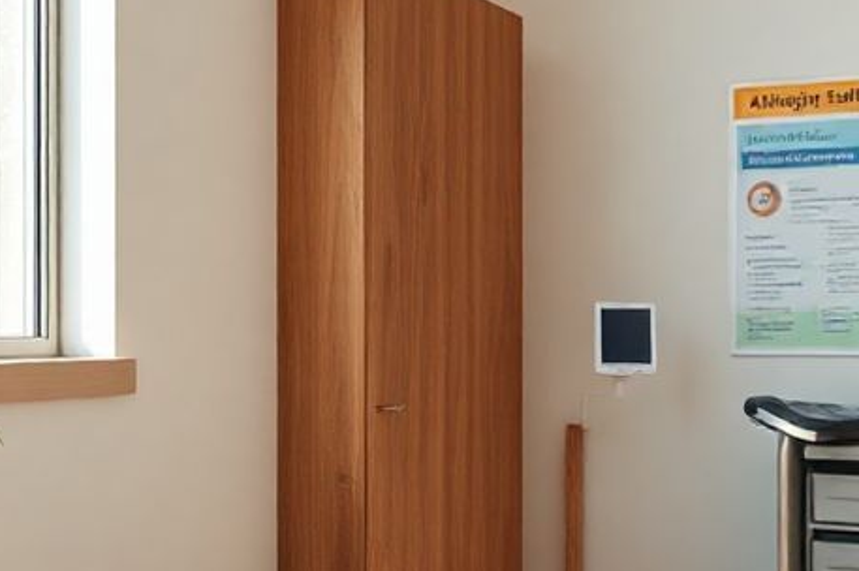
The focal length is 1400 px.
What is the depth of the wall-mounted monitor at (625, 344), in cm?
377.0
